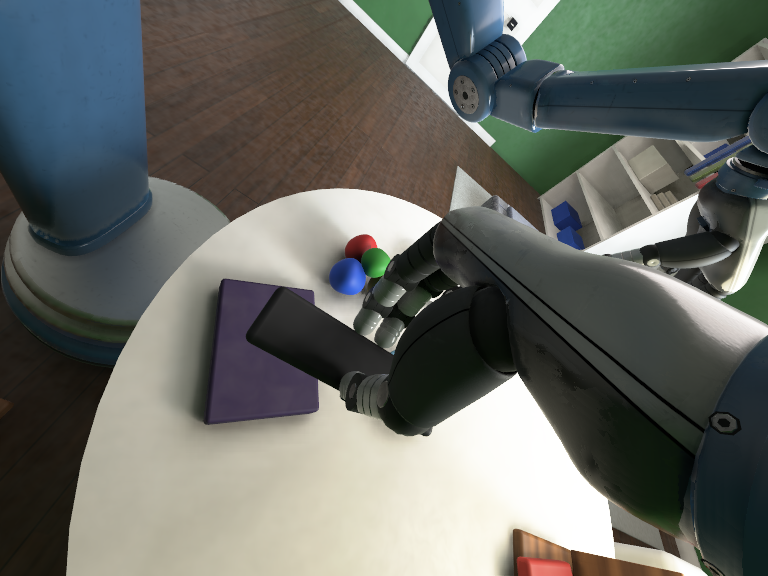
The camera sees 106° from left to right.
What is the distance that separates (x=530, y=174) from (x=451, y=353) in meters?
4.937

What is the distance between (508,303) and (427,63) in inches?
173.18

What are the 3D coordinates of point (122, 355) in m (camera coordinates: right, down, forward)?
(-0.352, 0.091, 0.389)

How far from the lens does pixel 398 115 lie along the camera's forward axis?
2869 millimetres

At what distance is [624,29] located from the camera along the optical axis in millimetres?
2958

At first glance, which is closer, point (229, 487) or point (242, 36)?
point (229, 487)

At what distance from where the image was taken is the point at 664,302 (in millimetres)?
66

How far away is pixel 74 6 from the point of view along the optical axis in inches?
16.17

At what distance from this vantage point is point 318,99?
2210mm

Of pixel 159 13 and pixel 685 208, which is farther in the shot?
pixel 685 208

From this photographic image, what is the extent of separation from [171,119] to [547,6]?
3.709 meters

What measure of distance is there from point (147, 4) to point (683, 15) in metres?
4.530

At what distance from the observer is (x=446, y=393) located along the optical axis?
0.111 metres

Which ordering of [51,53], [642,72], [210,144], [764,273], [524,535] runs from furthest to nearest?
[764,273] → [210,144] → [524,535] → [51,53] → [642,72]

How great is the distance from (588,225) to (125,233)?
17.067 feet

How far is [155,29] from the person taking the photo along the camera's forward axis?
63.62 inches

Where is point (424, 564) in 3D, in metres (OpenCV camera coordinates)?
(0.068, 0.465, 0.485)

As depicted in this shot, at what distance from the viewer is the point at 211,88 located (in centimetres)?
165.5

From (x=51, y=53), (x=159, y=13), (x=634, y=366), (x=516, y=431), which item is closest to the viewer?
(x=634, y=366)

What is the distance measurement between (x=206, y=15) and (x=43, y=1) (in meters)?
2.220

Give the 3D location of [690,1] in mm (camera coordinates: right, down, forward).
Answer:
(2896, -2707, 2726)

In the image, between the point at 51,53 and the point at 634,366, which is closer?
the point at 634,366

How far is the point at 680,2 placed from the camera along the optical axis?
2745 millimetres
